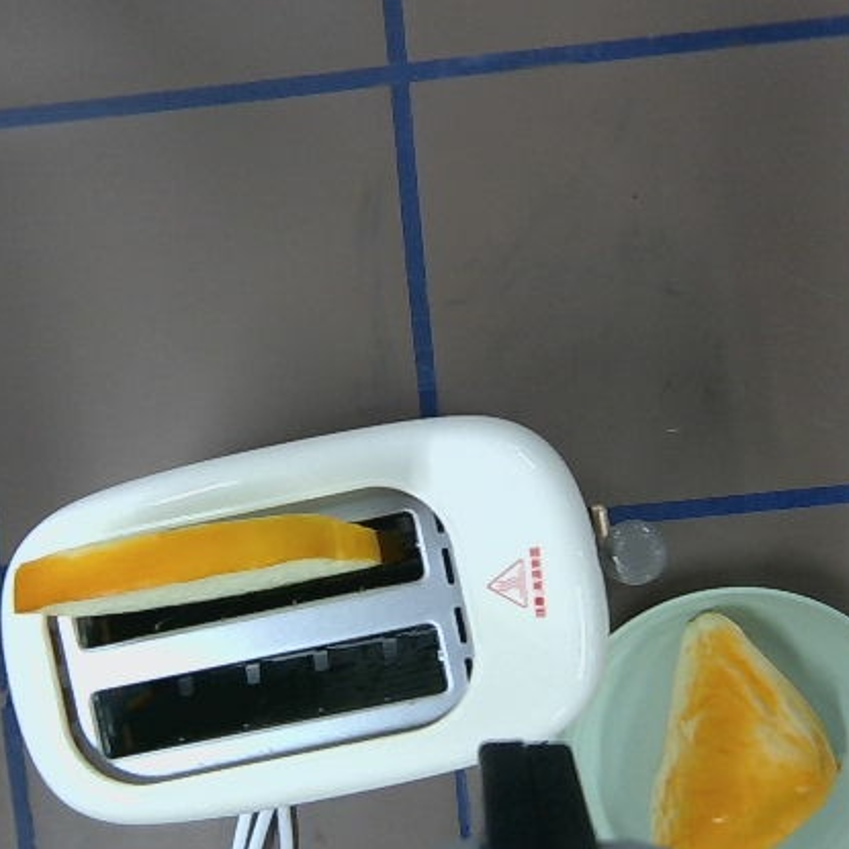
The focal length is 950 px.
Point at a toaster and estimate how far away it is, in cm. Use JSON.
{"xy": [371, 678], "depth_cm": 37.6}
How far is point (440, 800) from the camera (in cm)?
51.6
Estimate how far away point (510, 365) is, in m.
0.50
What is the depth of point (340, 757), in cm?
34.4
